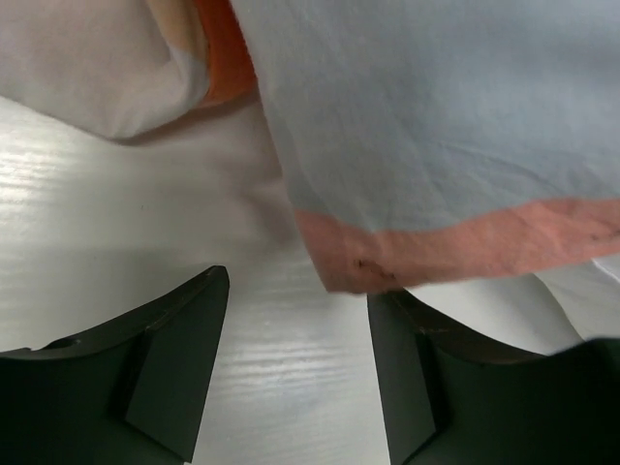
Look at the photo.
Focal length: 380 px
Q: I need the actual distance from pixel (248,415) to pixel (17,439), not the on-screen one.
A: Somewhere around 0.126 m.
Q: what is distance of pixel (248,415) to the camera
A: Its depth is about 0.164 m.
Q: Checking: how far is pixel (182,29) from my camera right now?
A: Approximately 0.109 m.
